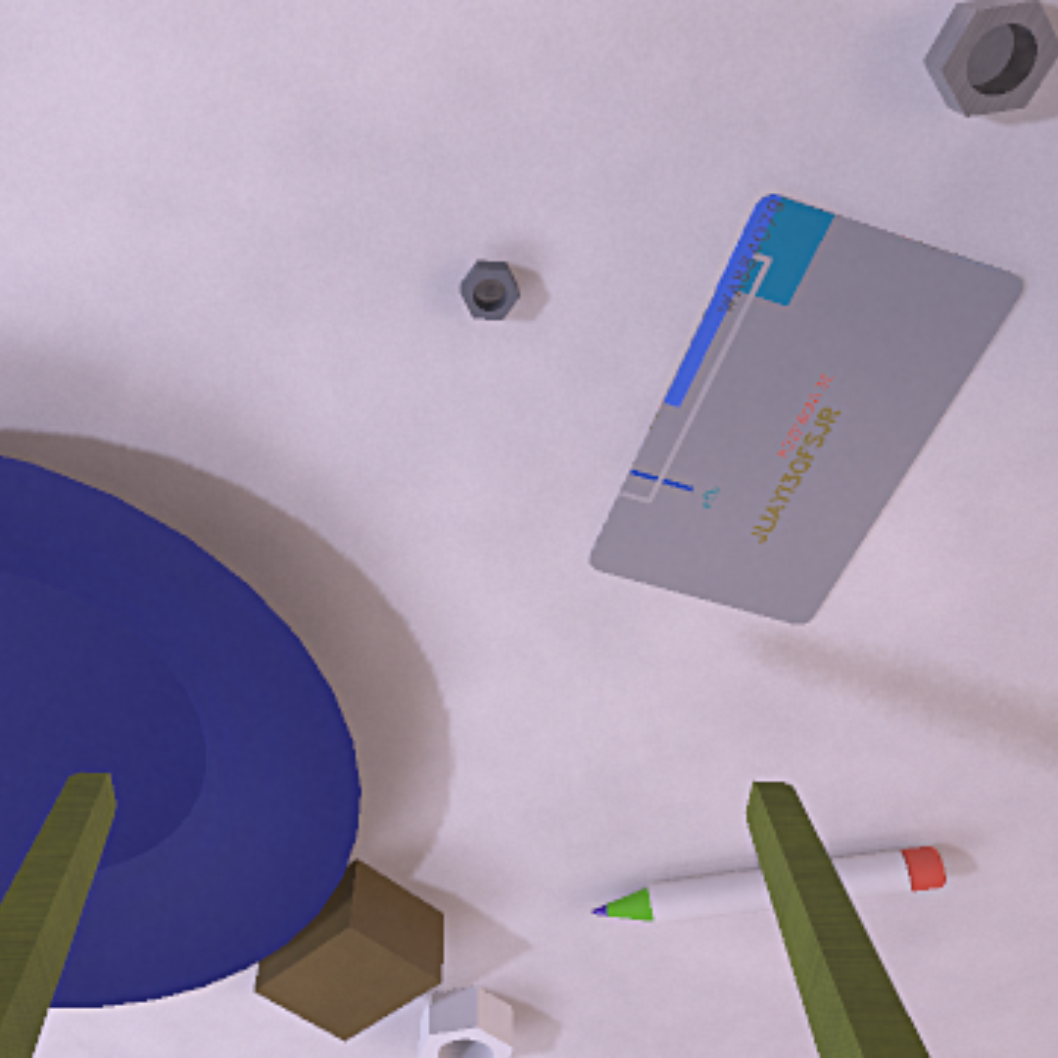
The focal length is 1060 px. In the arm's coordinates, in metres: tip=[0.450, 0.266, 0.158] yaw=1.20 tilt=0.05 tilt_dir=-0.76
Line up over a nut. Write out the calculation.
Nut: at (495, 307)
Spot straight below the gripper: (444, 461)
Offset right in the picture ≈ 0.009 m
Offset up in the picture ≈ 0.035 m
Picture right, in the arm's axes = (cos(yaw), sin(yaw)) = (cos(1.20), sin(1.20)) = (0.362, 0.932)
Picture up, in the arm's axes = (-sin(yaw), cos(yaw)) = (-0.932, 0.362)
Move = offset right × picture right + offset up × picture up = 0.009 × (0.362, 0.932) + 0.035 × (-0.932, 0.362) = (-0.029, 0.021) m
Target = tip + move = (0.450, 0.266) + (-0.029, 0.021) = (0.421, 0.287) m
Length of the move = √((-0.029)² + 0.021²) = 0.036 m
Already lined up (within 0.02 m)? 0.036 ≥ 0.02, so no
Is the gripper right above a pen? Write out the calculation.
Pen: at (750, 889)
Spot straight below the gripper: (444, 461)
Offset right in the picture ≈ 0.083 m
Offset up in the picture ≈ -0.123 m
Picture right, in the arm's axes = (cos(yaw), sin(yaw)) = (cos(1.20), sin(1.20)) = (0.362, 0.932)
Picture up, in the arm's axes = (-sin(yaw), cos(yaw)) = (-0.932, 0.362)
Move = offset right × picture right + offset up × picture up = 0.083 × (0.362, 0.932) + (-0.123) × (-0.932, 0.362) = (0.145, 0.033) m
Target = tip + move = (0.450, 0.266) + (0.145, 0.033) = (0.595, 0.299) m
Length of the move = √(0.145² + 0.033²) = 0.149 m
Lined up (within 0.02 m)? 0.149 ≥ 0.02, so no
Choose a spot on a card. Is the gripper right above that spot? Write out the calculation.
Card: at (797, 409)
Spot straight below the gripper: (444, 461)
Offset right in the picture ≈ 0.070 m
Offset up in the picture ≈ 0.014 m
Picture right, in the arm's axes = (cos(yaw), sin(yaw)) = (cos(1.20), sin(1.20)) = (0.362, 0.932)
Picture up, in the arm's axes = (-sin(yaw), cos(yaw)) = (-0.932, 0.362)
Move = offset right × picture right + offset up × picture up = 0.070 × (0.362, 0.932) + 0.014 × (-0.932, 0.362) = (0.012, 0.070) m
Target = tip + move = (0.450, 0.266) + (0.012, 0.070) = (0.462, 0.336) m
Length of the move = √(0.012² + 0.070²) = 0.071 m
Lined up (within 0.02 m)? 0.071 ≥ 0.02, so no
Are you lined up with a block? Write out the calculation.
Block: at (357, 956)
Spot straight below the gripper: (444, 461)
Offset right in the picture ≈ -0.020 m
Offset up in the picture ≈ -0.138 m
Picture right, in the arm's axes = (cos(yaw), sin(yaw)) = (cos(1.20), sin(1.20)) = (0.362, 0.932)
Picture up, in the arm's axes = (-sin(yaw), cos(yaw)) = (-0.932, 0.362)
Move = offset right × picture right + offset up × picture up = -0.020 × (0.362, 0.932) + (-0.138) × (-0.932, 0.362) = (0.121, -0.069) m
Target = tip + move = (0.450, 0.266) + (0.121, -0.069) = (0.571, 0.197) m
Length of the move = √(0.121² + (-0.069)²) = 0.139 m
Lined up (within 0.02 m)? 0.139 ≥ 0.02, so no
